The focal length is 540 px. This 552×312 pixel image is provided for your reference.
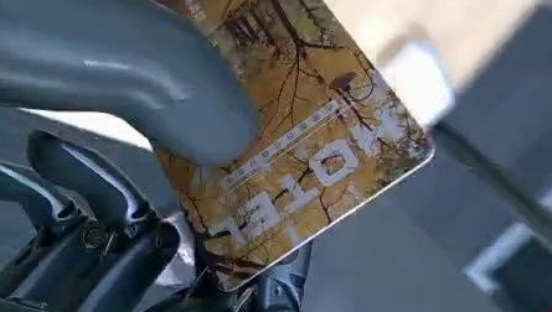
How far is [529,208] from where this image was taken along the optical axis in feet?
4.097

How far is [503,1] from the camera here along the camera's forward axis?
0.515 meters

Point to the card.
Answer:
(284, 103)

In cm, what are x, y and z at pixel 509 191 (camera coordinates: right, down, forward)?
(54.6, 8.6, 128.8)

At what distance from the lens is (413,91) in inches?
18.70

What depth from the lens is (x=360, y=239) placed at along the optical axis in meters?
1.101

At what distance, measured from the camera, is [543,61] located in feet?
6.871

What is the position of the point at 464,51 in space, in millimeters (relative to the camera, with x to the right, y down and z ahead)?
(178, -98, 532)

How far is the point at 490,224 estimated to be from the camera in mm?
2868

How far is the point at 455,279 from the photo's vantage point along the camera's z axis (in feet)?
3.187

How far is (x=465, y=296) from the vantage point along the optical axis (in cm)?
94.6
